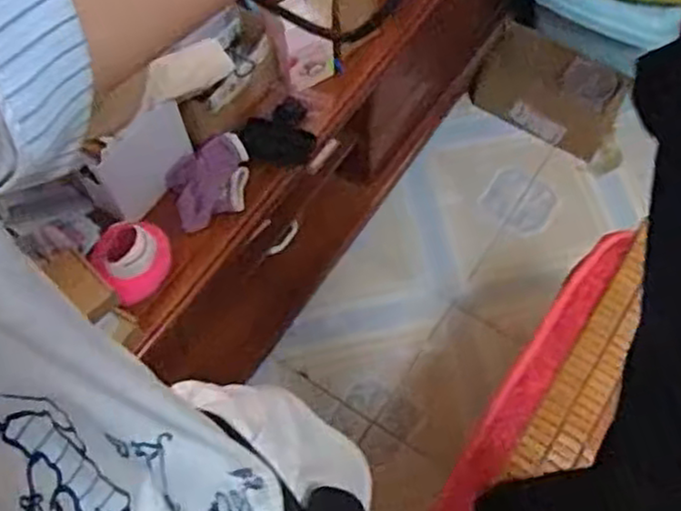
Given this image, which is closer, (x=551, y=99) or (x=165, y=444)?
(x=165, y=444)

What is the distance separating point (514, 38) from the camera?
152.6 cm

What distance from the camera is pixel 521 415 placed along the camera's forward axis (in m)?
0.904

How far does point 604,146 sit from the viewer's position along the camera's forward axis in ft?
5.229

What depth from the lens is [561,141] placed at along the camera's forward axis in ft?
5.314

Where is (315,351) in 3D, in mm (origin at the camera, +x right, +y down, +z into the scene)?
(-51, 193, 1452)

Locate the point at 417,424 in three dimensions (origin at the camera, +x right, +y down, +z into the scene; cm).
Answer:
(14.3, 31.2, 133.9)

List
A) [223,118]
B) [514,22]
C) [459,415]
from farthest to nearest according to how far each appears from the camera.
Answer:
[514,22] > [459,415] > [223,118]

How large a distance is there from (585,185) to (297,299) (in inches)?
27.80

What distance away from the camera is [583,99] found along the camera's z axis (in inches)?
61.64

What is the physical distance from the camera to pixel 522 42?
5.012ft

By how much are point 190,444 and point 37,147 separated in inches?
8.02

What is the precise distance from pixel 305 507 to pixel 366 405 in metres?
0.934

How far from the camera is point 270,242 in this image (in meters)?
1.242

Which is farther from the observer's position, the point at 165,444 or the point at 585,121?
the point at 585,121

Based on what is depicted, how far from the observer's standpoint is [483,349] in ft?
4.493

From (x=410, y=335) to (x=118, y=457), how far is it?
1.182 m

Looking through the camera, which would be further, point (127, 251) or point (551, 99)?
point (551, 99)

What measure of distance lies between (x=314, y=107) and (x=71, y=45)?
0.815m

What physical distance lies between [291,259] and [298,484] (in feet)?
2.950

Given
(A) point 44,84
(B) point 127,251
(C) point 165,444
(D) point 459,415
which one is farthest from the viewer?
(D) point 459,415

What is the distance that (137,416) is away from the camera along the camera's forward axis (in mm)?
338

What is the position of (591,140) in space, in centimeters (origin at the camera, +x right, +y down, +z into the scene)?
(55.3, -25.3, 160.1)
